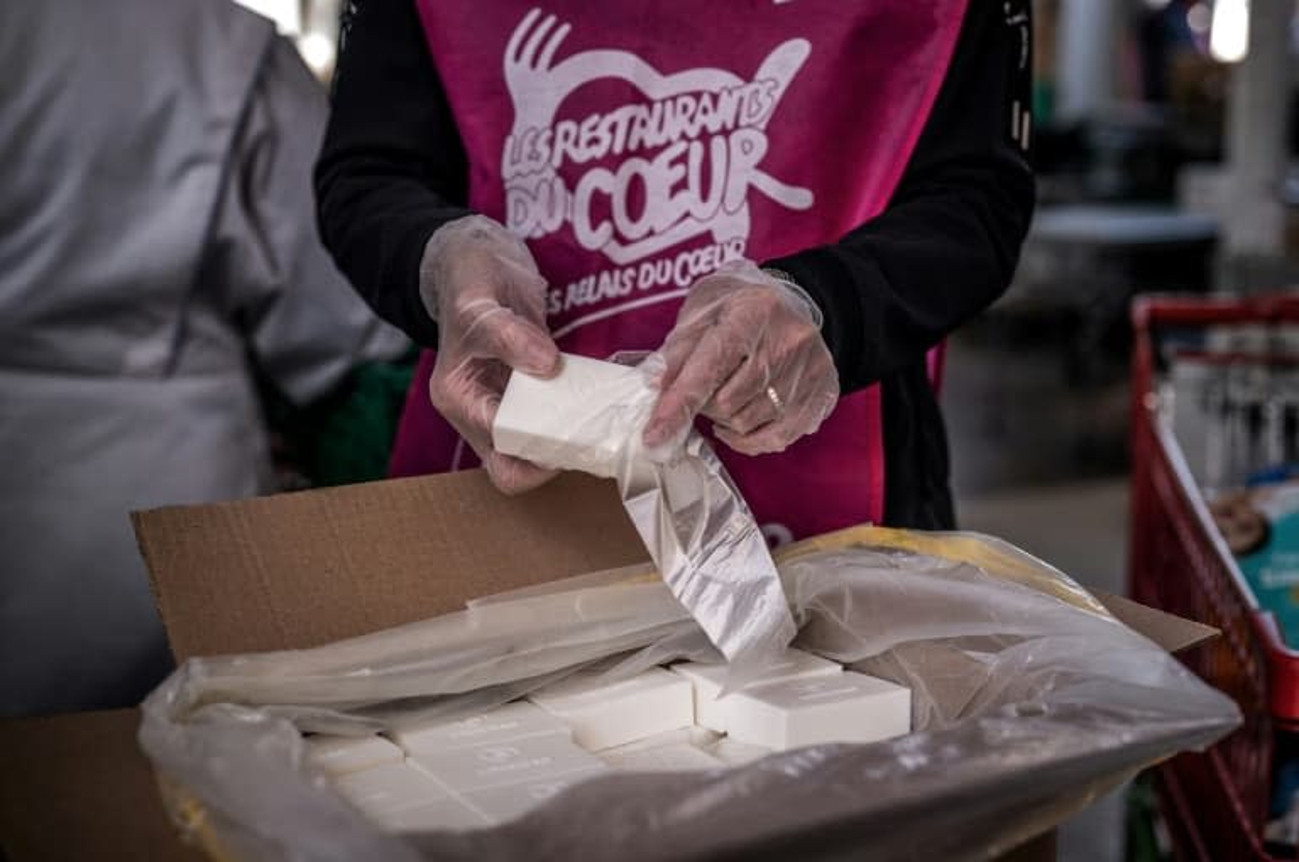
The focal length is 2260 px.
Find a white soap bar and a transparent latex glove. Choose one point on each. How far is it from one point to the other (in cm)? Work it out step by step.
White soap bar: at (504, 763), depth ≈ 108.6 cm
Transparent latex glove: at (484, 333), depth ≈ 116.8 cm
Offset across the image ≈ 21.1 cm
Depth offset = 116.8 - 108.6 = 8.2 cm
Distance = √(offset across the image² + depth offset²) = √(21.1² + 8.2²) = 22.6 cm
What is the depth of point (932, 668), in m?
1.172
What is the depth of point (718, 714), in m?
1.181
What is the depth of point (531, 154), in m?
1.379
